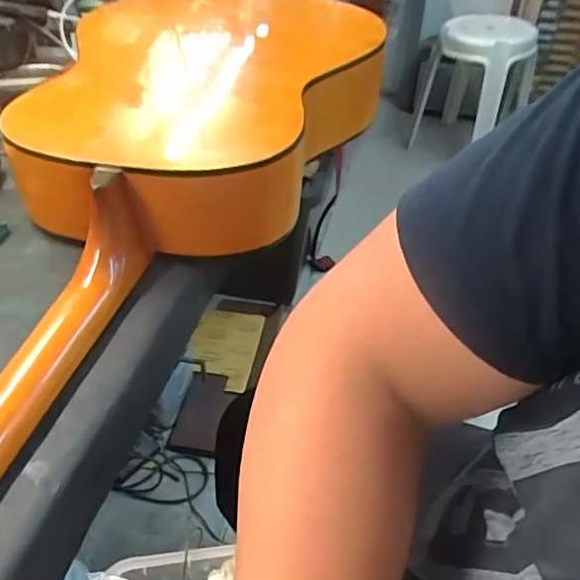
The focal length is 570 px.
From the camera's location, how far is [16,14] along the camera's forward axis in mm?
854

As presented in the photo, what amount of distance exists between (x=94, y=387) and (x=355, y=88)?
0.45 m

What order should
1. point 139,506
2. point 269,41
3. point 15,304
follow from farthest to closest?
point 139,506 → point 269,41 → point 15,304

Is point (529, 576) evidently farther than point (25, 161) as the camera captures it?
No

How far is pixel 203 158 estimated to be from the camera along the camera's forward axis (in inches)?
50.02

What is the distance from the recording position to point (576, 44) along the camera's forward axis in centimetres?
241.0

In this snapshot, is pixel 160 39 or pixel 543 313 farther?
pixel 160 39

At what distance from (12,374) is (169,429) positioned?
90.4cm

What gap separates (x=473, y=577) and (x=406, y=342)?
0.14 m

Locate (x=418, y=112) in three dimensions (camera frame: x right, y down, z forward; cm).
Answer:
(52.9, -73.6, 258.0)

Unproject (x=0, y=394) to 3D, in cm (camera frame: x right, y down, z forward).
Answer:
(-19.7, 7.1, 36.6)

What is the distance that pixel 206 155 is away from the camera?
126.3 cm

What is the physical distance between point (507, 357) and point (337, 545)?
12.3cm

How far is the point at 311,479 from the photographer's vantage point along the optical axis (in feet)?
0.94

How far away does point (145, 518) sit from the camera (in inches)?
42.64

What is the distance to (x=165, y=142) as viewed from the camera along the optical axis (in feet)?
3.81

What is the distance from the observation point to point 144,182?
46.3 centimetres

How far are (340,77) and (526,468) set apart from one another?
486 millimetres

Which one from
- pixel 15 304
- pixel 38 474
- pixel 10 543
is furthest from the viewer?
pixel 15 304

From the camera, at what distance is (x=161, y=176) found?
46.2 cm

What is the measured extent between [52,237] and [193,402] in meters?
0.81

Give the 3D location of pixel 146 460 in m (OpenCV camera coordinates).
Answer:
(-0.303, 0.362, 1.148)

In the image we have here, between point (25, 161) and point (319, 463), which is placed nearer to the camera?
point (319, 463)
